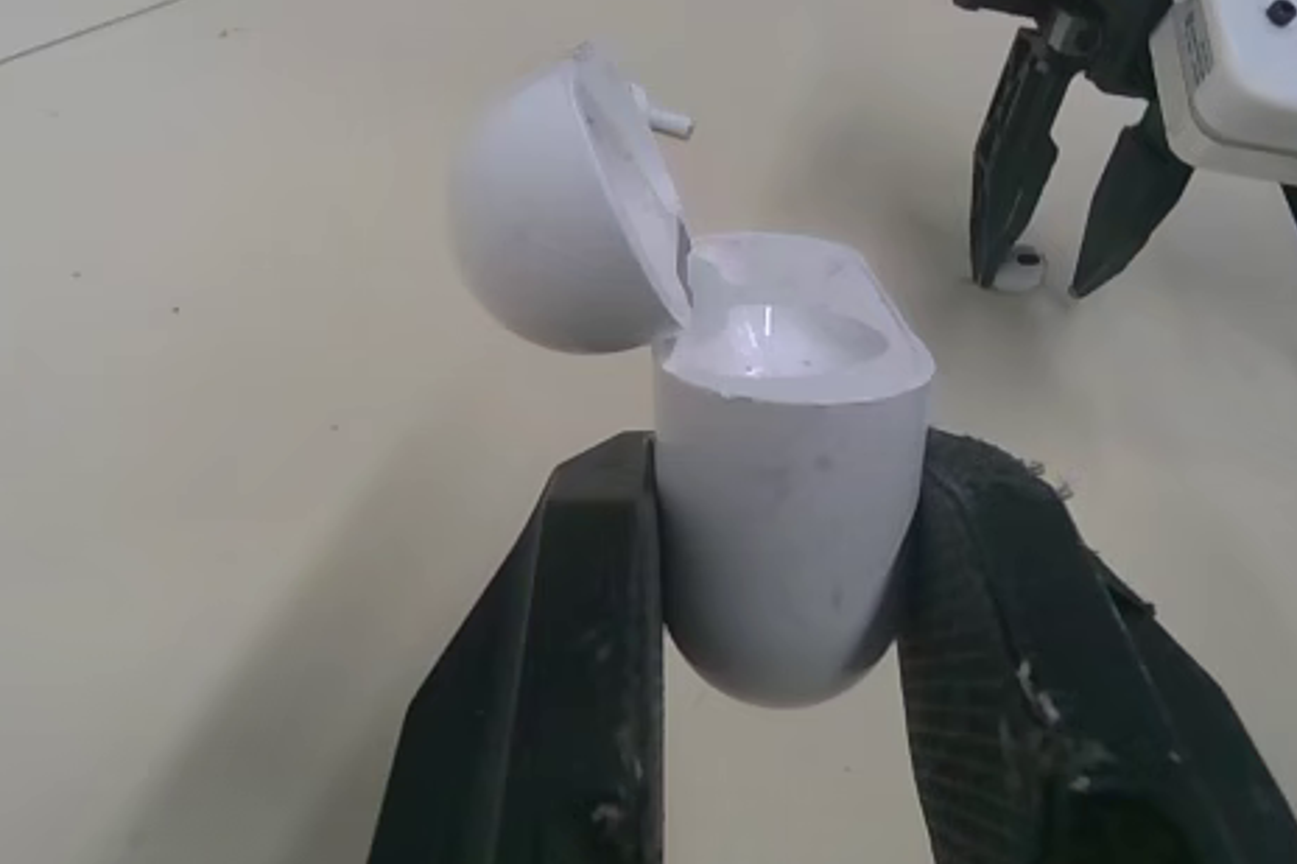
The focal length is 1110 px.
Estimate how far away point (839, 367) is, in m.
0.078
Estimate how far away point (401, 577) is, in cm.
20.3
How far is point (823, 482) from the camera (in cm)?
7.5
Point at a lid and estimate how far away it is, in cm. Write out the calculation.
Location: (568, 241)
Opposite edges: (517, 88), (612, 351)
Size in pixels = sqrt((612 - 517)^2 + (351 - 88)^2) = 280 px
Actual size: about 2.0 cm
Distance from the camera = focal length * actual size / size in pixels = 1110 * 2.0 / 280 = 7.9 cm
